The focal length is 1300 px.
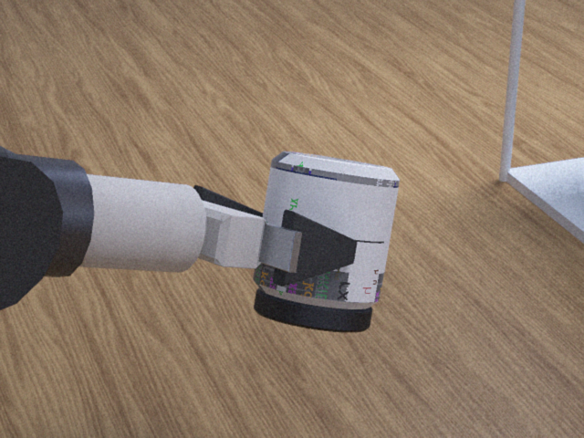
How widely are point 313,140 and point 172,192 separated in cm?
92.5

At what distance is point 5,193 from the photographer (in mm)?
641

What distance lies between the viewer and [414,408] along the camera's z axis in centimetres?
111.9

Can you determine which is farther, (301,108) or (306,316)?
(301,108)

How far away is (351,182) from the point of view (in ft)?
2.572

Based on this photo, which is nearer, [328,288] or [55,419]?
[328,288]

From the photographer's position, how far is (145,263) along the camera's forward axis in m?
0.731

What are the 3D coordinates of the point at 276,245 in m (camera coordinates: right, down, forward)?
(-0.009, 0.015, 0.742)

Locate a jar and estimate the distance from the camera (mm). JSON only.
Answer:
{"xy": [344, 211], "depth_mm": 785}

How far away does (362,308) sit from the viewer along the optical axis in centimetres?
81.1

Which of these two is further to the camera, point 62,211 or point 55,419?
point 55,419

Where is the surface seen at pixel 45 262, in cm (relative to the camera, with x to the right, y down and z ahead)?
(-12.8, 2.2, 67.3)

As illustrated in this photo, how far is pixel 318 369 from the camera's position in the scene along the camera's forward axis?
1.173 m

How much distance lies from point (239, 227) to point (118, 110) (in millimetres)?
1033

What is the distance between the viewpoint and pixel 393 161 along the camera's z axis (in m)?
1.594

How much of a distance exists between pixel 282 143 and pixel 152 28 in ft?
1.672

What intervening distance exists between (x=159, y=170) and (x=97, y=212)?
34.26 inches

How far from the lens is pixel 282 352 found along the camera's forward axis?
3.930 ft
